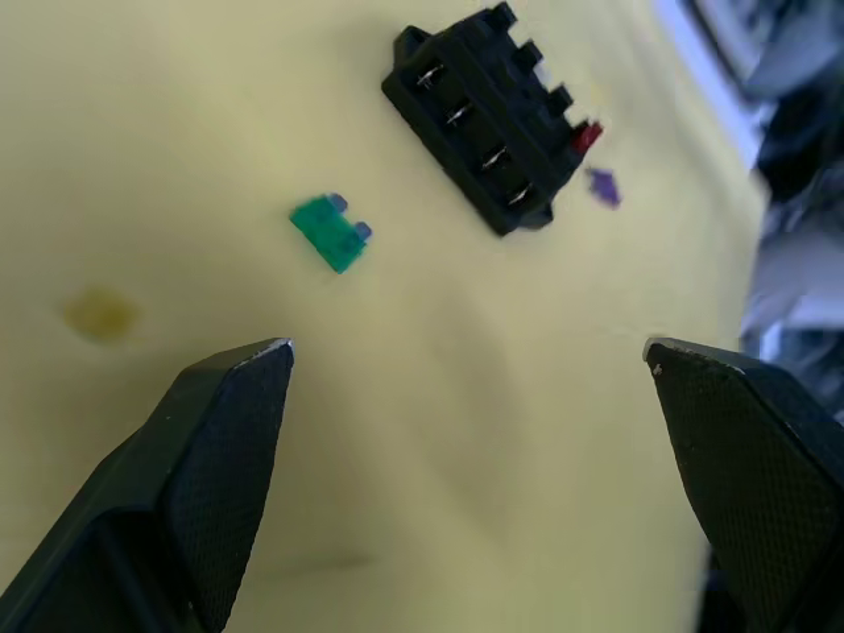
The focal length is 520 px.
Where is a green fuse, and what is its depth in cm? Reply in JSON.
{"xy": [338, 240], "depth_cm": 13.1}
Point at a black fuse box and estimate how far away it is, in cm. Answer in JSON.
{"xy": [464, 86], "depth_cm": 16.3}
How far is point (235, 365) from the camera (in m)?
0.08
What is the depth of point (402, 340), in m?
0.14
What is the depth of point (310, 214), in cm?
12.8
